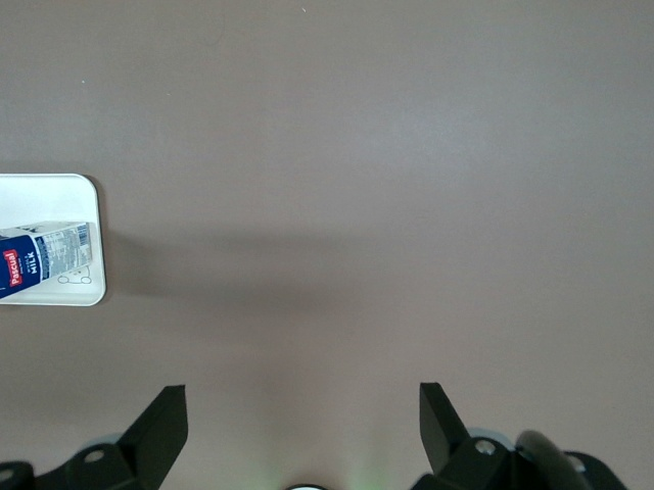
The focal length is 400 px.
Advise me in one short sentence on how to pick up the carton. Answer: Grip it gently across its narrower sides so that it isn't crushed.
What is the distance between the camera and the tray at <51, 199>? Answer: About 63.6 centimetres.
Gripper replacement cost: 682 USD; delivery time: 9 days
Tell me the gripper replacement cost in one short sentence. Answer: The gripper replacement costs 682 USD.
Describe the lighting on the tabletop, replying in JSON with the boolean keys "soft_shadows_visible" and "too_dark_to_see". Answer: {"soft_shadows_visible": true, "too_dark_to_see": false}
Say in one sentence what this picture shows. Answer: A blue and white carton lies on a white tray at the left of a plain greyish surface, with two black gripper fingers at the bottom edge.
